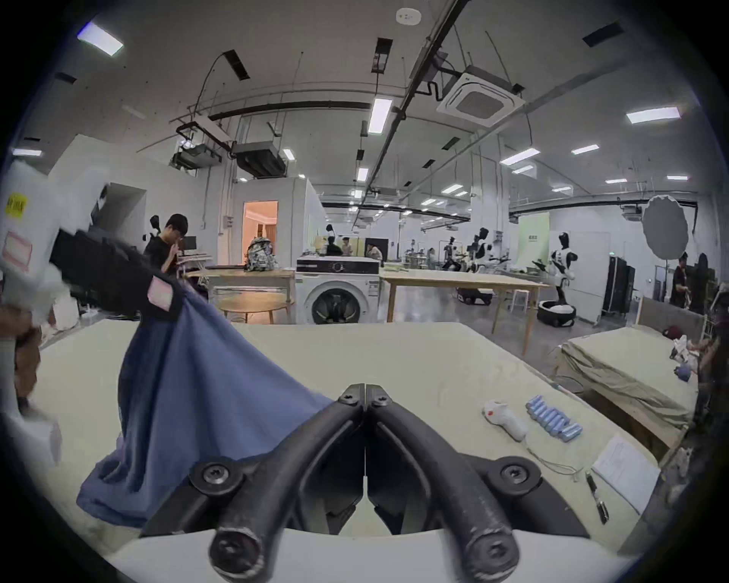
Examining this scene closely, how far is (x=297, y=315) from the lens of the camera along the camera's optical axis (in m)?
1.499

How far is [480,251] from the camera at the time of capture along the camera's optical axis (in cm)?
383.0

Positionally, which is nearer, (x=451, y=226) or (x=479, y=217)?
(x=479, y=217)

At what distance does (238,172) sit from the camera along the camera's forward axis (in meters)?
5.456

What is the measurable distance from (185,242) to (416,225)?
7557 millimetres

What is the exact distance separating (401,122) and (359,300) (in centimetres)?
654.1

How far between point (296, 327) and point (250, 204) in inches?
259.37

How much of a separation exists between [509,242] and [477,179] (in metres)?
2.251

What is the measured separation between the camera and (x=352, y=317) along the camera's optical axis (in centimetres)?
158.1

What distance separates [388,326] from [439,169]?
796.2cm

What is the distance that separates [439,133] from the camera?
5739mm

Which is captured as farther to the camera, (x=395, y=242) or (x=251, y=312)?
(x=395, y=242)

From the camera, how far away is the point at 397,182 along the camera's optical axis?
841.1 cm

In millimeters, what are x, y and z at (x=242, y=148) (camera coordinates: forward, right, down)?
(4011, -3031, -3534)

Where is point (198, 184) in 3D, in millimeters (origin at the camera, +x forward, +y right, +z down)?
(4545, -4819, -3102)

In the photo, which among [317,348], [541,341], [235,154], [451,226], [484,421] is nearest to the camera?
[484,421]

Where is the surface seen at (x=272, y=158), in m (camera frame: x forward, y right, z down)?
(4.582, -2.385, -3.431)

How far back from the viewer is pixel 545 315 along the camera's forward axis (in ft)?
8.971

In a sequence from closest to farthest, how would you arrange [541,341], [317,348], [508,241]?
[317,348] < [541,341] < [508,241]

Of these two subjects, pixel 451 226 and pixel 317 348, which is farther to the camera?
pixel 451 226

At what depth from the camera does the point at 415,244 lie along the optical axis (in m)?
7.967

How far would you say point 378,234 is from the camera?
26.372 ft

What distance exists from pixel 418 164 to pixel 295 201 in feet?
18.227
